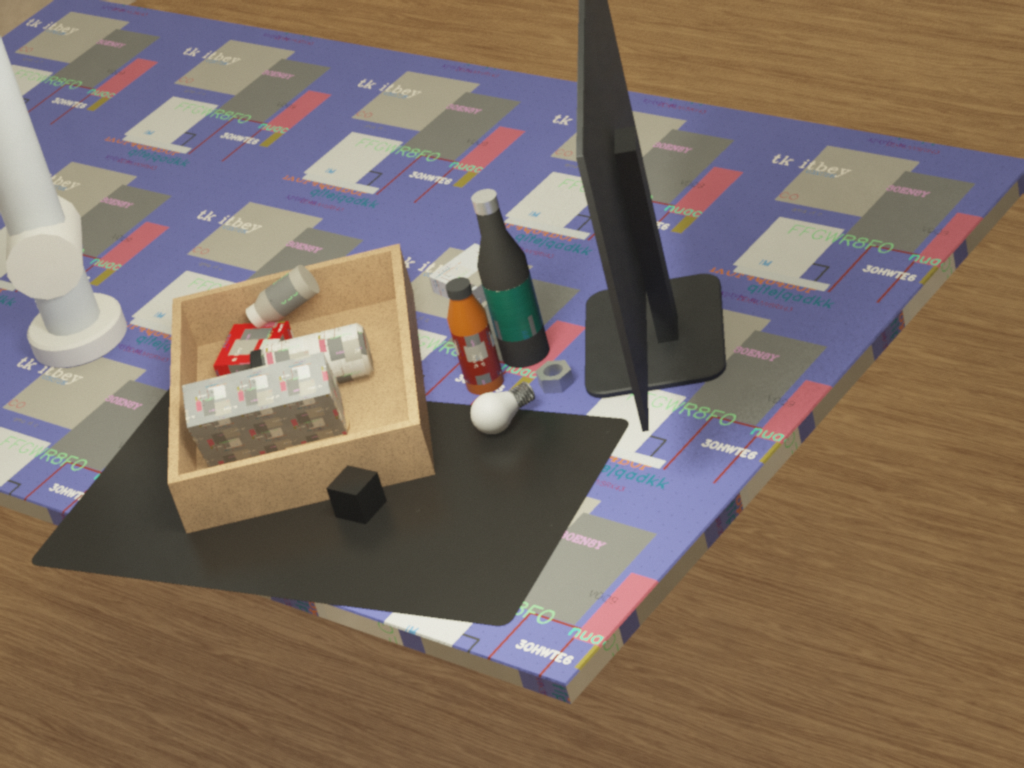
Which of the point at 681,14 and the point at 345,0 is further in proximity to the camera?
the point at 345,0

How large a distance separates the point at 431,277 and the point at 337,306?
128mm

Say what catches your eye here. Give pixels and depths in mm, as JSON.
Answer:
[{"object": "box", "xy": [264, 409], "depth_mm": 3058}, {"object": "bulb", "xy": [500, 408], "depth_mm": 3047}]

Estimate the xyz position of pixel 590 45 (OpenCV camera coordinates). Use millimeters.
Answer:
(88, -380, 2928)

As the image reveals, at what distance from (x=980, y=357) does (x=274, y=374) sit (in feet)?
5.42

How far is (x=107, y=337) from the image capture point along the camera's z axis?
3.40 m

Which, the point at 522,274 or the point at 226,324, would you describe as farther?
the point at 226,324

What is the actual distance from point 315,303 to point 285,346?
16.5cm

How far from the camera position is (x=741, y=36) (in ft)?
17.75

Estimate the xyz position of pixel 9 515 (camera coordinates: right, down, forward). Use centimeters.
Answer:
(-88.7, 23.2, 460.0)

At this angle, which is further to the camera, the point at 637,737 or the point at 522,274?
the point at 637,737

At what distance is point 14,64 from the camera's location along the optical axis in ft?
13.69

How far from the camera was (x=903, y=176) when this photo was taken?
131.12 inches

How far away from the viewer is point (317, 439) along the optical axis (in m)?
3.13

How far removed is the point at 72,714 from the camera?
412.0 centimetres

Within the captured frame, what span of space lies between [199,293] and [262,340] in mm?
112

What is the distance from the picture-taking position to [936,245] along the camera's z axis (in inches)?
125.56

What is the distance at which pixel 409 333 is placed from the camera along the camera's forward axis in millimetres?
3151
